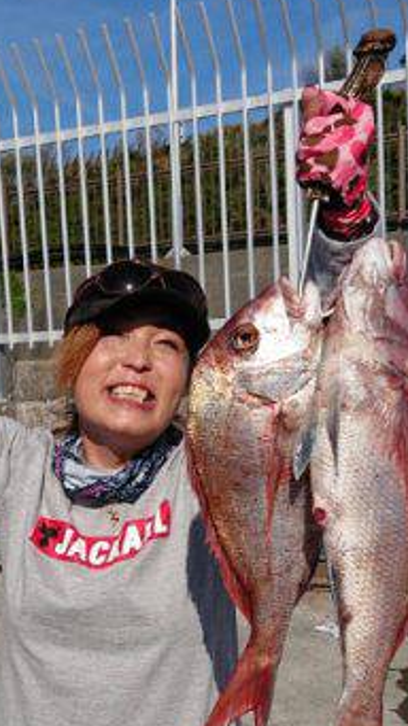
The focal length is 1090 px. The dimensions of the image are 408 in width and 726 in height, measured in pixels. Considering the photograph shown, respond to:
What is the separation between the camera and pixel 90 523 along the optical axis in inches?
95.3

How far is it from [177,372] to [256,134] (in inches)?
289

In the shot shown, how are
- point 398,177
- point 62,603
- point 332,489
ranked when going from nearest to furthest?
1. point 332,489
2. point 62,603
3. point 398,177

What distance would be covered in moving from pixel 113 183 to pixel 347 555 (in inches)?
334

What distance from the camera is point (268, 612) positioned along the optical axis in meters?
1.93

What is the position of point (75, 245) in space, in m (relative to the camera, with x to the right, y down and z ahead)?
(-1.22, -1.10, 10.35)

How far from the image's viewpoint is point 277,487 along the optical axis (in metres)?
1.91

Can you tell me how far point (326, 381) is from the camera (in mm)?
1837

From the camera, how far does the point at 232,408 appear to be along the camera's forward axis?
188cm

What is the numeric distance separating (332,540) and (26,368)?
860cm

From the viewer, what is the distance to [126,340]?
8.13 ft

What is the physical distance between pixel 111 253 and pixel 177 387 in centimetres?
761

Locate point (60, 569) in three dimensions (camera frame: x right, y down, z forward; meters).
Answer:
(-0.32, 0.46, 2.37)

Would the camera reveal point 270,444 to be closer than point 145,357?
Yes

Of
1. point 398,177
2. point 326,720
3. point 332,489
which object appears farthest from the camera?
point 398,177

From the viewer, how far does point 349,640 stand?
6.16 ft

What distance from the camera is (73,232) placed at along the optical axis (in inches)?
407

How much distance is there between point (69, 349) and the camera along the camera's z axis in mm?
2535

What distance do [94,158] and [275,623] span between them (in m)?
8.39

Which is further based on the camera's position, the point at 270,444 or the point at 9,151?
the point at 9,151

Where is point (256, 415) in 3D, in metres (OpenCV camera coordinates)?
(0.09, 0.09, 1.88)

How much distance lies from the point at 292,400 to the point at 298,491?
0.18 m
